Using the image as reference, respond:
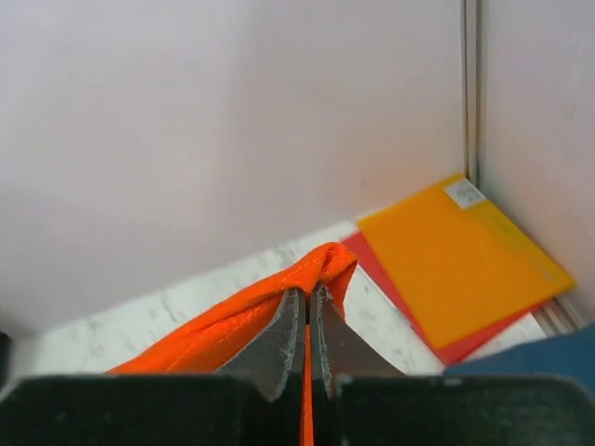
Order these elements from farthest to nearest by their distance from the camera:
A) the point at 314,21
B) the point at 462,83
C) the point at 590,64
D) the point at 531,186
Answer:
the point at 462,83
the point at 531,186
the point at 314,21
the point at 590,64

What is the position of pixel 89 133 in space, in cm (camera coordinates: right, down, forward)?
(-31.1, -13.3, 65.7)

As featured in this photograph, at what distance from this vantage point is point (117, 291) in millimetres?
893

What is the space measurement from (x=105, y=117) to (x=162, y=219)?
0.700 ft

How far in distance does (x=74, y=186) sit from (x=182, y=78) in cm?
26.1

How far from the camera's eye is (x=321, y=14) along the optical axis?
1.980ft

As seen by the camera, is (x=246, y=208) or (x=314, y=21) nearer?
(x=314, y=21)

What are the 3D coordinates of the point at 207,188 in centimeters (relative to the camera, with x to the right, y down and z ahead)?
(-15.7, -6.0, 76.5)

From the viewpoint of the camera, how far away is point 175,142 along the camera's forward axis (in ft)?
2.273

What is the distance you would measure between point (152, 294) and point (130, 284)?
0.167 feet

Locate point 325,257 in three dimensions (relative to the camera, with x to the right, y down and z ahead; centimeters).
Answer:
(1.0, 1.2, 15.3)

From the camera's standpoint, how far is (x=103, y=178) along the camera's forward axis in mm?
712

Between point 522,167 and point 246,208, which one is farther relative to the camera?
point 246,208

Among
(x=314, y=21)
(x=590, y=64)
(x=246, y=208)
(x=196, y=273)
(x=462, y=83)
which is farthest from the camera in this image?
(x=196, y=273)

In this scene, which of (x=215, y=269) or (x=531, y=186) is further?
(x=215, y=269)

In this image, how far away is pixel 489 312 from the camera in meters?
0.643

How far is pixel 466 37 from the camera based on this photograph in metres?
0.652

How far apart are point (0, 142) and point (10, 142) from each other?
0.041 ft

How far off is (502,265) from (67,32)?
71.5 centimetres

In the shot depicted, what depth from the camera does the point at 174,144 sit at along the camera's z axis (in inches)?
27.38

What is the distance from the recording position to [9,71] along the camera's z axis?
0.579 meters

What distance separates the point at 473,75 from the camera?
27.21 inches

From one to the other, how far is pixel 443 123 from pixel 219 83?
15.67 inches
